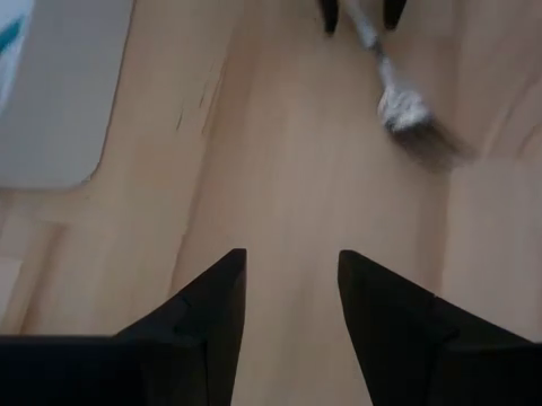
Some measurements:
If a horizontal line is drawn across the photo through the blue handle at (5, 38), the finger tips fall below it.
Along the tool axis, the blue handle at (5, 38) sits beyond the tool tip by 14.6 centimeters.
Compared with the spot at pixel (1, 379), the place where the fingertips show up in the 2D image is higher.
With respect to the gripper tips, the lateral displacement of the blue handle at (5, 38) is 16.9 centimeters left.
